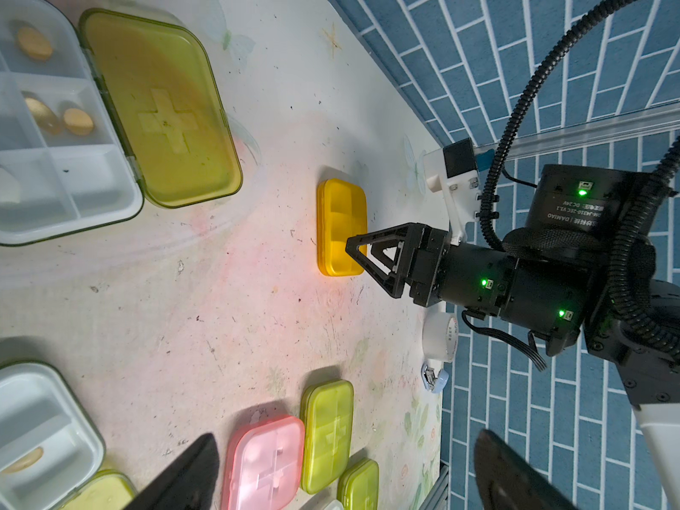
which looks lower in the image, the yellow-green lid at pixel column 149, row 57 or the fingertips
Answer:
the fingertips
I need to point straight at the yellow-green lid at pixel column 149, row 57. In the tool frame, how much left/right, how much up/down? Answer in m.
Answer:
left 0.122, then up 0.120
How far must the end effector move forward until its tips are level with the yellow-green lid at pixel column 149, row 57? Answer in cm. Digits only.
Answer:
15.3
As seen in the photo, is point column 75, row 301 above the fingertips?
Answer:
yes
